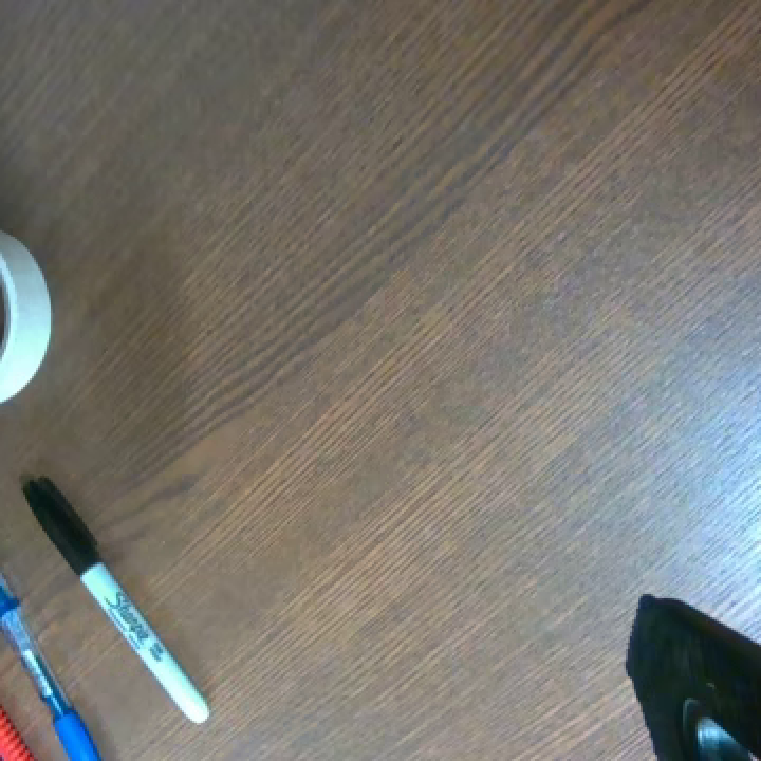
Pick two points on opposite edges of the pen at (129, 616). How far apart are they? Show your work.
Real span ≈ 13.9 cm
Edges: (29, 480), (206, 720)
Span in pixels = √((206 - 29)² + (720 - 480)²) = 298 px
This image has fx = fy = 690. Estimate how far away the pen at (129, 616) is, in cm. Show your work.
Distance from the camera = focal length × real span / span in pixels = 690 × 13.9 / 298 = 32.2 cm
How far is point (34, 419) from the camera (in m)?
0.329
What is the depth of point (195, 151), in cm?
30.5
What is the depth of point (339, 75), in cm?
28.9
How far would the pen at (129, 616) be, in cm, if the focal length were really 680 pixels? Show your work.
Distance from the camera = focal length × real span / span in pixels = 680 × 13.9 / 298 = 31.7 cm
